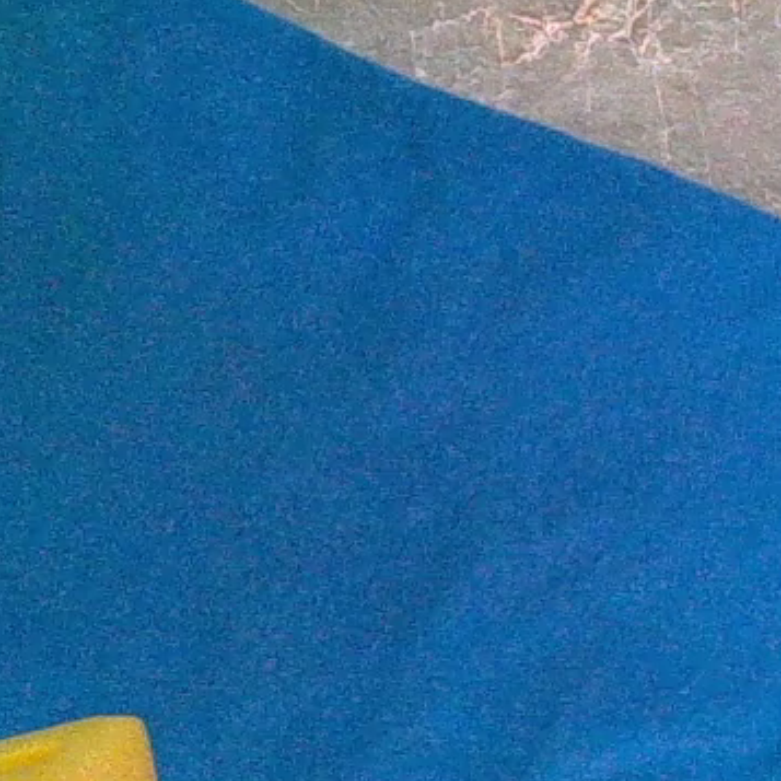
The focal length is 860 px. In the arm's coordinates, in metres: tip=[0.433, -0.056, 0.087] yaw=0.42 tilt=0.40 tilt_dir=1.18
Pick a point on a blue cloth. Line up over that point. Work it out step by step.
Blue cloth: at (499, 493)
Where the gripper would land: (395, 543)
Gap right in the image ≈ 0.020 m
Gap up in the image ≈ 0.008 m
Image right, in the arm's axes = (cos(yaw), sin(yaw)) = (cos(0.42), sin(0.42)) = (0.913, 0.408)
Image up, in the arm's axes = (-sin(yaw), cos(yaw)) = (-0.408, 0.913)
Move = gap right × image right + gap up × image up = 0.020 × (0.913, 0.408) + 0.008 × (-0.408, 0.913) = (0.015, 0.015) m
Target = tip + move = (0.433, -0.056) + (0.015, 0.015) = (0.448, -0.041) m
Length of the move = √(0.015² + 0.015²) = 0.021 m
Already lined up (within 0.02 m)? 0.021 ≥ 0.02, so no
